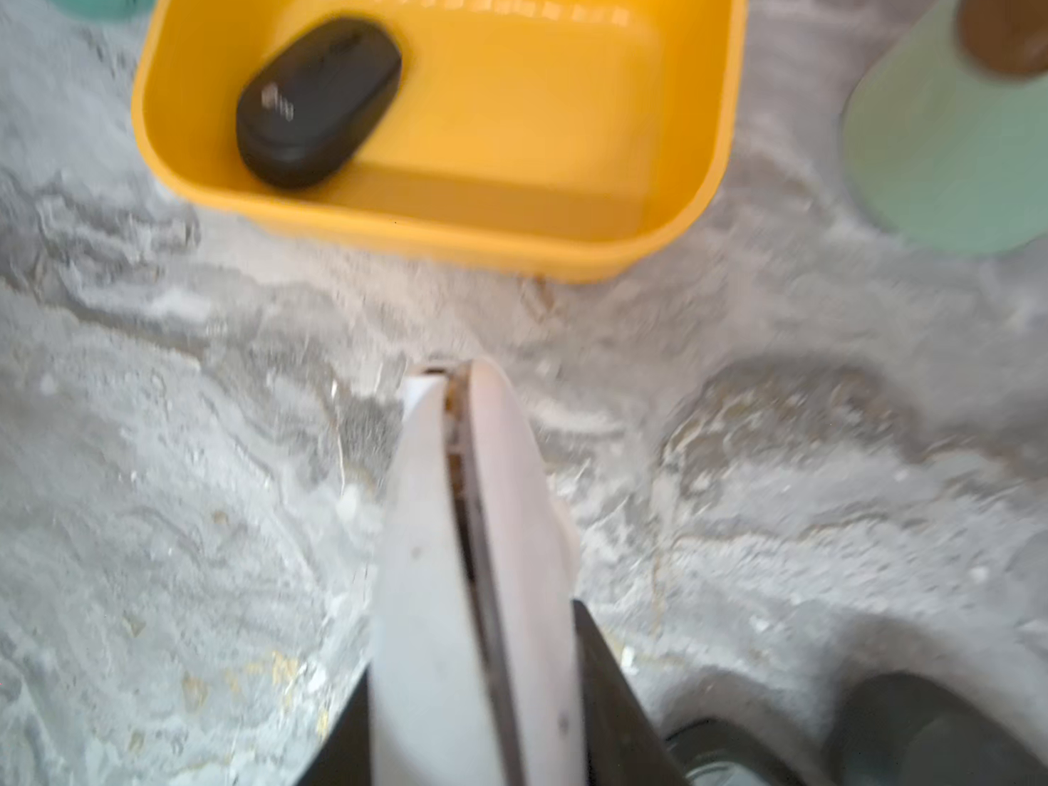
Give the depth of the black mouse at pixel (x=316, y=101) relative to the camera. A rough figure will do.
~23 centimeters

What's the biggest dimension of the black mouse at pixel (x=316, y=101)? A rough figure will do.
~9 centimeters

